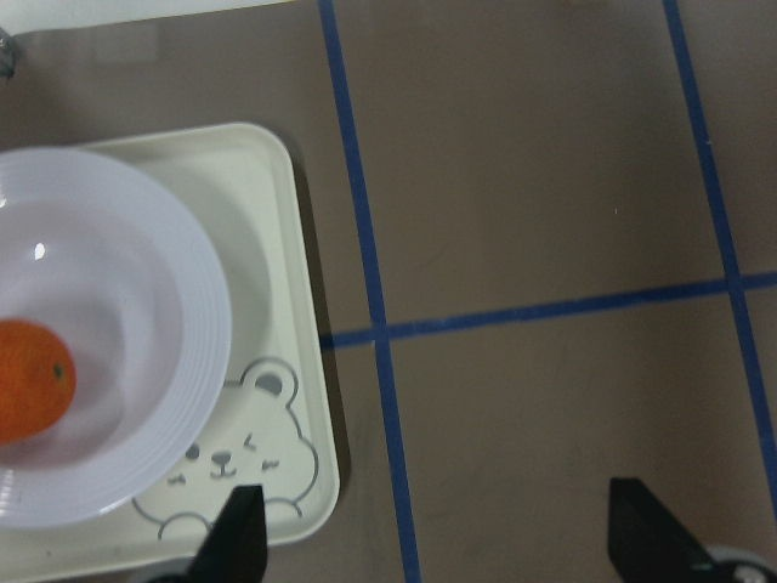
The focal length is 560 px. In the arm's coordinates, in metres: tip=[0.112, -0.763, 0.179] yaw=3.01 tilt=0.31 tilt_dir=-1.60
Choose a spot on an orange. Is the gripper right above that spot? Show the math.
Orange: at (37, 361)
Spot straight below the gripper: (424, 445)
Error right in the image ≈ -0.216 m
Error up in the image ≈ 0.054 m
Image right, in the arm's axes = (cos(yaw), sin(yaw)) = (cos(3.01), sin(3.01)) = (-0.991, 0.131)
Image up, in the arm's axes = (-sin(yaw), cos(yaw)) = (-0.131, -0.991)
Move = error right × image right + error up × image up = -0.216 × (-0.991, 0.131) + 0.054 × (-0.131, -0.991) = (0.207, -0.082) m
Target = tip + move = (0.112, -0.763) + (0.207, -0.082) = (0.319, -0.845) m
Length of the move = √(0.207² + (-0.082)²) = 0.223 m
Lined up (within 0.02 m)? 0.223 ≥ 0.02, so no
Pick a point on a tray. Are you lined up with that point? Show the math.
Tray: at (265, 436)
Spot straight below the gripper: (424, 445)
Error right in the image ≈ -0.098 m
Error up in the image ≈ 0.007 m
Image right, in the arm's axes = (cos(yaw), sin(yaw)) = (cos(3.01), sin(3.01)) = (-0.991, 0.131)
Image up, in the arm's axes = (-sin(yaw), cos(yaw)) = (-0.131, -0.991)
Move = error right × image right + error up × image up = -0.098 × (-0.991, 0.131) + 0.007 × (-0.131, -0.991) = (0.096, -0.020) m
Target = tip + move = (0.112, -0.763) + (0.096, -0.020) = (0.208, -0.783) m
Length of the move = √(0.096² + (-0.020)²) = 0.098 m
Lined up (within 0.02 m)? 0.098 ≥ 0.02, so no
